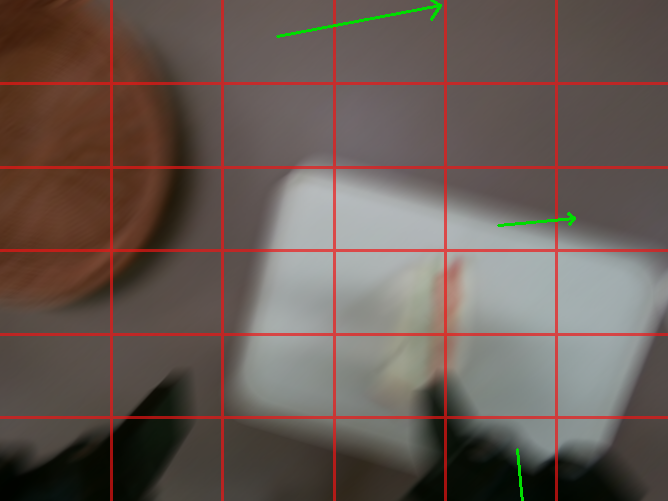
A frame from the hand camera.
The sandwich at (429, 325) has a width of 7.4 centimeters.
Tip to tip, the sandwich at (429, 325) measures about 16.1 centimeters.
